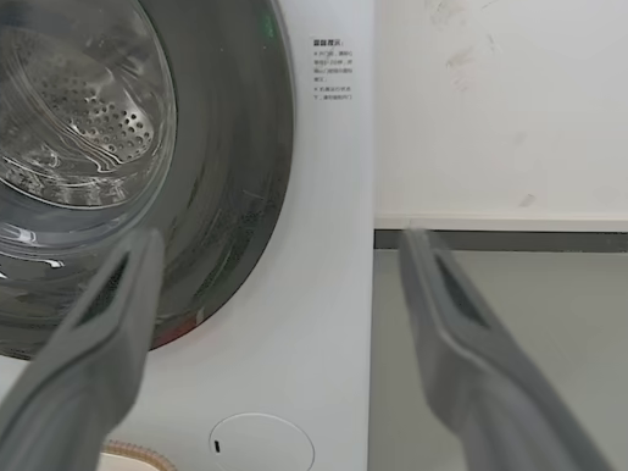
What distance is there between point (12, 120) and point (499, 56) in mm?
787

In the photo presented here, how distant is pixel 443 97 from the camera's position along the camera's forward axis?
3.482 ft

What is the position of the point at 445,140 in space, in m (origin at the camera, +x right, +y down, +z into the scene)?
(0.234, -0.173, 1.097)

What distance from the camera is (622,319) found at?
99.6cm

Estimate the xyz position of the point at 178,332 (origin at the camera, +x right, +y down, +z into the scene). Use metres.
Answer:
(-0.120, 0.084, 0.525)

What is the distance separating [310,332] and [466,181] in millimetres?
654

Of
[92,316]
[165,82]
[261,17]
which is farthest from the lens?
[165,82]

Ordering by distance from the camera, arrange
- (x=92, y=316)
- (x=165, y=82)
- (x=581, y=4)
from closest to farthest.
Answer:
(x=92, y=316), (x=165, y=82), (x=581, y=4)

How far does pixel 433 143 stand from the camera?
3.613 ft

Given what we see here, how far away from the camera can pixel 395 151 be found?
1117 mm

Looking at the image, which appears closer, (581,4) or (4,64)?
(4,64)

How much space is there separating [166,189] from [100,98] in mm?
113

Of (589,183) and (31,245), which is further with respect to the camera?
(589,183)

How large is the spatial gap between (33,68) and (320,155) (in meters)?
0.267

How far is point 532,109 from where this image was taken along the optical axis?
3.474 ft

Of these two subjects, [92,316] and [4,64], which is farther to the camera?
[4,64]

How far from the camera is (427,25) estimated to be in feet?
3.306

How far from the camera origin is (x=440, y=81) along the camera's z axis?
1.050 m

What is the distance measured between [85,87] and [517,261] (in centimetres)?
88.1

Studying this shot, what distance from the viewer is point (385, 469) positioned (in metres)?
0.749

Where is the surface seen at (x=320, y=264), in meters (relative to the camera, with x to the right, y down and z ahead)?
(0.004, 0.024, 0.534)

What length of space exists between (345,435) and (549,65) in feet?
2.369

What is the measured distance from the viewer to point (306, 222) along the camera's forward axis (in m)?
0.516
